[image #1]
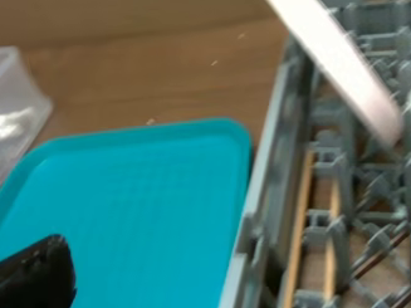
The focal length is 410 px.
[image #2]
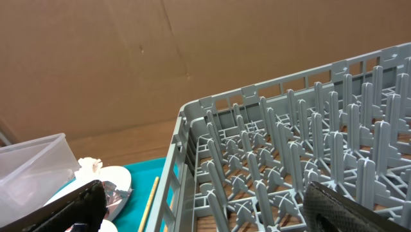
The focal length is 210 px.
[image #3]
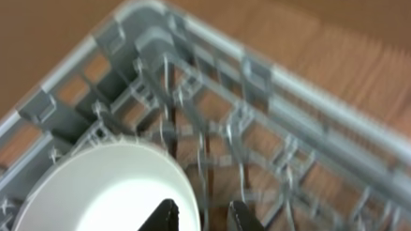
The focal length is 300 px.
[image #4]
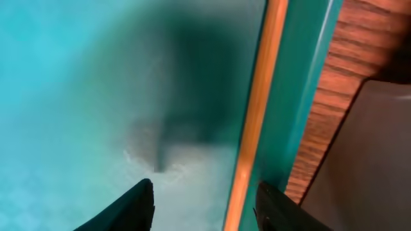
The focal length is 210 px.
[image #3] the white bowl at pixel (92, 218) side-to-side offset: Left: 8 centimeters.
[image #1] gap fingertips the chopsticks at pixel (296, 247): 25 centimeters.
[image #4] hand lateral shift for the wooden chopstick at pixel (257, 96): Right: 2 centimeters.
